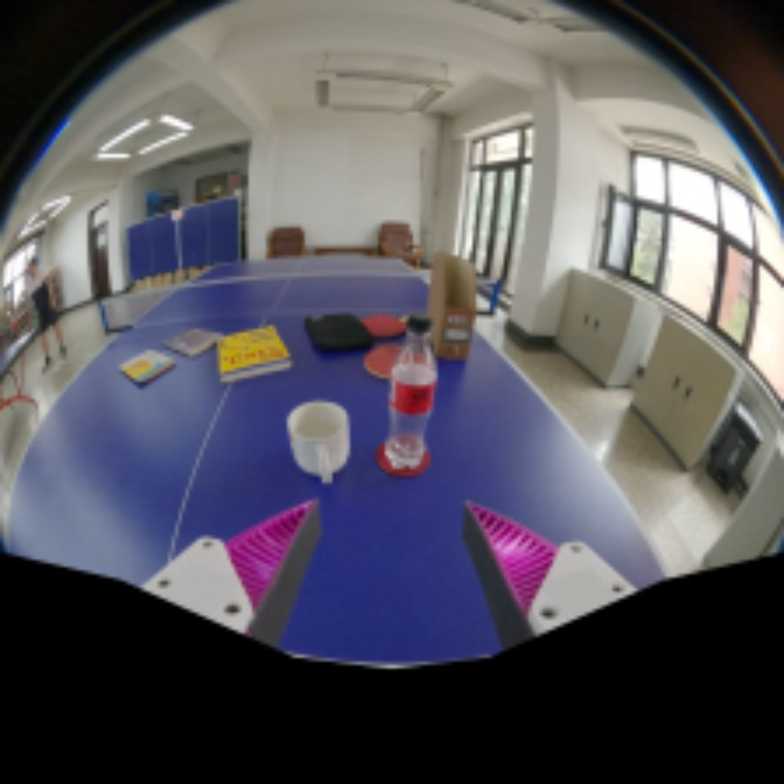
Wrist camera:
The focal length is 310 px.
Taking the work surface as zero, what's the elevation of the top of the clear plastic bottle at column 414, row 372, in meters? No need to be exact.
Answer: approx. 0.24 m
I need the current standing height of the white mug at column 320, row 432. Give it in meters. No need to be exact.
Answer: approx. 0.09 m
